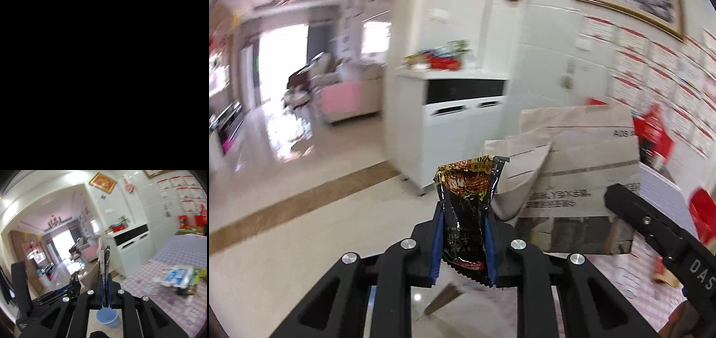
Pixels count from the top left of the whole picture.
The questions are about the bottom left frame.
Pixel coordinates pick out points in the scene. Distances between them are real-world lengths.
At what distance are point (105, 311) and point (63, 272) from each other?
293.0 centimetres

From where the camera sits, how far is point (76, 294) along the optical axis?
17.4 centimetres

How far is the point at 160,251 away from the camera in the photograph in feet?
1.612

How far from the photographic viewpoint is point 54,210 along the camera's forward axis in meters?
2.540

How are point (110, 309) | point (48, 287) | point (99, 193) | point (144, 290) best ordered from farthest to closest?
point (48, 287), point (99, 193), point (110, 309), point (144, 290)

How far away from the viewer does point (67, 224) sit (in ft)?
15.722

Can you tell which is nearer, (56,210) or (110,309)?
(110,309)

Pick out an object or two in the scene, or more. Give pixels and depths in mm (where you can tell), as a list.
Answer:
- blue-and-white packet (178, 278)
- checked cloth (168, 254): 414 mm
- light blue bin (107, 317): 776 mm

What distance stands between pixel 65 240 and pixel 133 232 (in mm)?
4778

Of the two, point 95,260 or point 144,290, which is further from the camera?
point 95,260

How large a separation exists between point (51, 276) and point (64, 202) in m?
3.198

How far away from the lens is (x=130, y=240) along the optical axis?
1.224 metres

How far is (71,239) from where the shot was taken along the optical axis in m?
4.989

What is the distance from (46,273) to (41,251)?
1820mm

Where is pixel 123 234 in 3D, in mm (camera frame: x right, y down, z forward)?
(296, -328, 1157)

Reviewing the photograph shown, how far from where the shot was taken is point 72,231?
491.2 centimetres

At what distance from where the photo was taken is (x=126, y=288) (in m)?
0.334

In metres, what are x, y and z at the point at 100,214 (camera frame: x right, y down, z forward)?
(-0.069, -0.750, 1.293)
